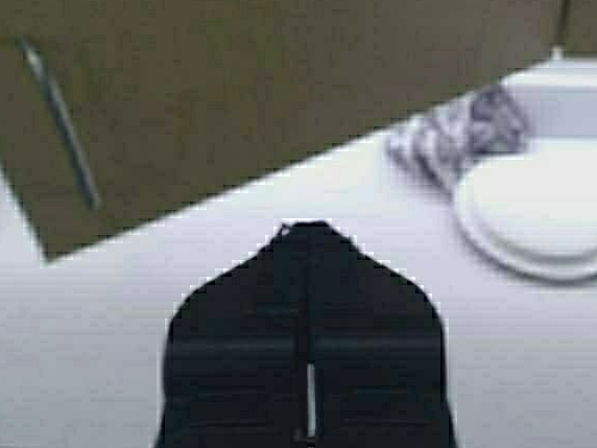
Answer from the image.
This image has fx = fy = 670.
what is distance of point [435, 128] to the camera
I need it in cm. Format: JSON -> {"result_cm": 95.8}
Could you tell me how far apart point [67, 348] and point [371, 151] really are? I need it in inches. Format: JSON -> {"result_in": 20.1}
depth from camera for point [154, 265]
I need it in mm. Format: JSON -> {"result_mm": 903}
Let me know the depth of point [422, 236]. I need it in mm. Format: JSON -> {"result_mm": 886}
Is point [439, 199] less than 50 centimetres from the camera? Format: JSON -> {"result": false}
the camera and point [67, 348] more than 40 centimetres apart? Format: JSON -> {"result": true}
